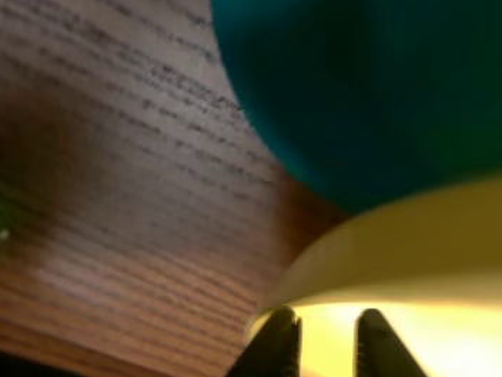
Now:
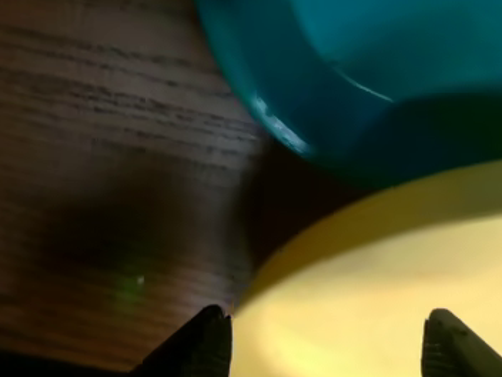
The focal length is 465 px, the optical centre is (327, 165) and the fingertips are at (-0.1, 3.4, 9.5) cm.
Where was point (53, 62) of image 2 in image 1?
out of view
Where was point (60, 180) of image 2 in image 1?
out of view
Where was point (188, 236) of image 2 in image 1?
[84, 195]
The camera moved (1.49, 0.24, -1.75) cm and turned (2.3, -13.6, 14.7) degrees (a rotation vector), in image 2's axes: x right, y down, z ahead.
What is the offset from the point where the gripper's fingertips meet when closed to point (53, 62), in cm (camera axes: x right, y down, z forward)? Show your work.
Match in image 1: out of view, so can't triangulate
Depth by eye ≈ 10.4 cm
Right of the camera = (x − centre x) × depth ÷ focal length = (53 − 327) × 10.4 ÷ 465 = -6.1 cm
Down from the camera = (y − centre y) × depth ÷ focal length = (62 − 165) × 10.4 ÷ 465 = -2.3 cm
Offset = (right, down, depth) − fingertips = (-6.1, -2.3, 10.4) − (-0.1, 3.4, 9.5) = (-6.0, -5.7, 0.9) cm
Between the fingers? no
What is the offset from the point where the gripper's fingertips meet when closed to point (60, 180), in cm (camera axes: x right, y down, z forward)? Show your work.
Match in image 1: out of view, so can't triangulate
Depth by eye ≈ 12.5 cm
Right of the camera = (x − centre x) × depth ÷ focal length = (60 − 327) × 12.5 ÷ 465 = -7.2 cm
Down from the camera = (y − centre y) × depth ÷ focal length = (180 − 165) × 12.5 ÷ 465 = 0.4 cm
Offset = (right, down, depth) − fingertips = (-7.2, 0.4, 12.5) − (-0.1, 3.4, 9.5) = (-7.1, -3.0, 3.0) cm
Between the fingers? no
